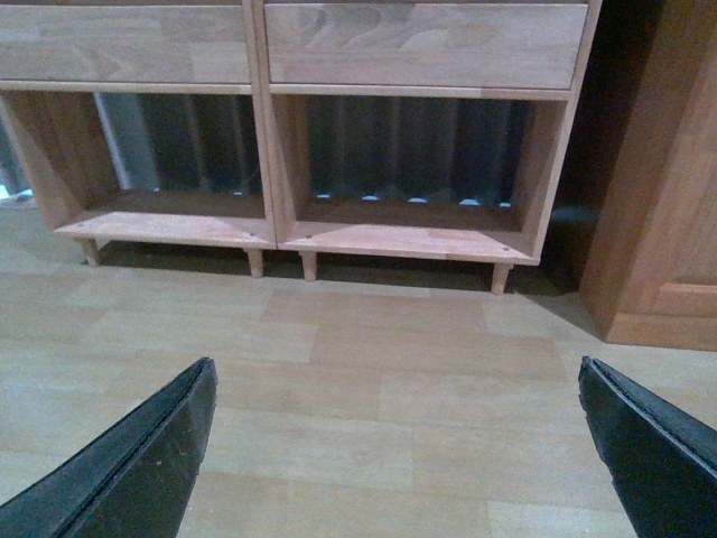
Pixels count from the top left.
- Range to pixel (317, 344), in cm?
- approximately 91.1 cm
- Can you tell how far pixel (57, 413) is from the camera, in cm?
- approximately 75.8 cm
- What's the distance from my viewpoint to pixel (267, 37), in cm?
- approximately 82.1 cm
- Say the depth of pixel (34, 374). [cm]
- approximately 83.4 cm
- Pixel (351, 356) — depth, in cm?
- approximately 88.3 cm
